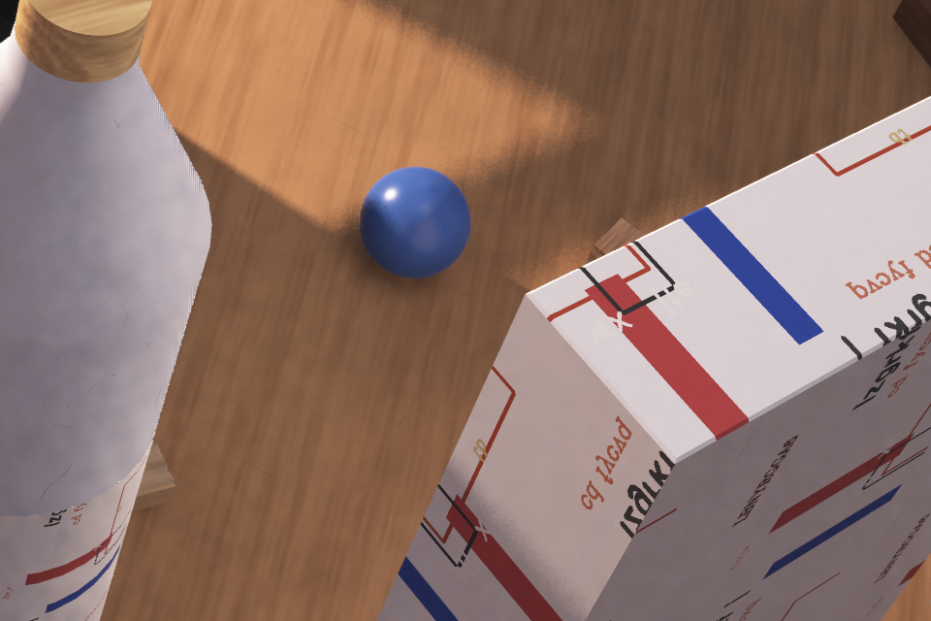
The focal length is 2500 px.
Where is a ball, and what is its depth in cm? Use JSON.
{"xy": [415, 222], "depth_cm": 93.8}
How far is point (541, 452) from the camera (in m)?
0.592
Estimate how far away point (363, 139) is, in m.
1.010
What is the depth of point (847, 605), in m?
0.800
